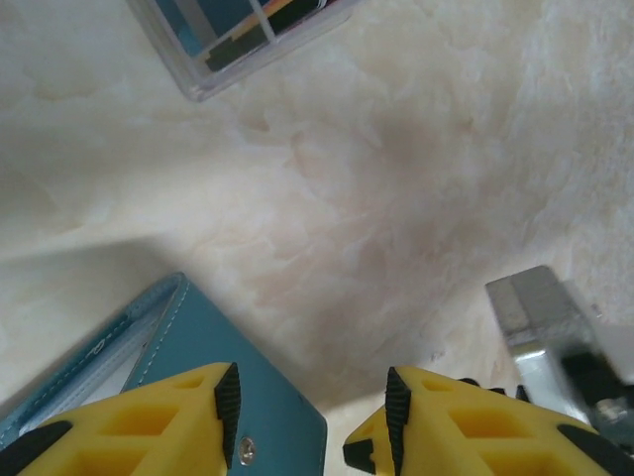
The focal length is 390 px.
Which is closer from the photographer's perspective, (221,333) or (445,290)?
(221,333)

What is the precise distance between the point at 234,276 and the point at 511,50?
0.840 ft

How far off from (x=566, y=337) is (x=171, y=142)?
0.15 metres

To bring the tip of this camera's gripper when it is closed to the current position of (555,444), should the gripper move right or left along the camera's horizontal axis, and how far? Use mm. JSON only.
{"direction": "right", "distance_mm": 36}

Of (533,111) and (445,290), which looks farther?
(533,111)

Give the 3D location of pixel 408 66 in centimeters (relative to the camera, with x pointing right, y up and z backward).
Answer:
(5.6, 10.0, -22.2)

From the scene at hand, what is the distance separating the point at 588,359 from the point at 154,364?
122mm

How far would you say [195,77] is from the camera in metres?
0.16

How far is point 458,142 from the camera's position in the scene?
252 mm

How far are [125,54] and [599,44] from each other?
407 mm

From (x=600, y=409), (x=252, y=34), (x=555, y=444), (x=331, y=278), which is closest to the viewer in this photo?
(x=555, y=444)

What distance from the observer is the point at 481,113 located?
0.26m

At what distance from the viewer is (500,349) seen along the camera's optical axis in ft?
0.99

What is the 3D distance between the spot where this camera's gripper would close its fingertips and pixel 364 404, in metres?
0.15

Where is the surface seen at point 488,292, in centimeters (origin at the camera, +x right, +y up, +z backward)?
(6.4, -1.8, -14.0)

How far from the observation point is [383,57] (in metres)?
0.21

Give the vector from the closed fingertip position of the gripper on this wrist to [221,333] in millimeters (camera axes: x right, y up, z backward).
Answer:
(-35, -1, -57)

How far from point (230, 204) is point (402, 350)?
5.57 inches

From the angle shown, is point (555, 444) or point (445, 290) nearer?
point (555, 444)

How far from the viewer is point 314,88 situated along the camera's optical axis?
0.19m

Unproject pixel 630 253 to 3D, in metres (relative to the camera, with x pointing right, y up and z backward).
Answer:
(0.363, -0.014, -0.436)

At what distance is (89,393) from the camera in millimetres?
138

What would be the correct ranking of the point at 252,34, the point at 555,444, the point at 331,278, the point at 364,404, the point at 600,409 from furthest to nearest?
the point at 364,404 → the point at 331,278 → the point at 252,34 → the point at 600,409 → the point at 555,444

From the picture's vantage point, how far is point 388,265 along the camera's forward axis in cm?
22.6

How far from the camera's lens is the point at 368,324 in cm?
22.1

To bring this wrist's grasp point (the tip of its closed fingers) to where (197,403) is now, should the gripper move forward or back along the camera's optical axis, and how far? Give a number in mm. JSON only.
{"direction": "back", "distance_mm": 24}

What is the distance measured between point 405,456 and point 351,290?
0.14 meters
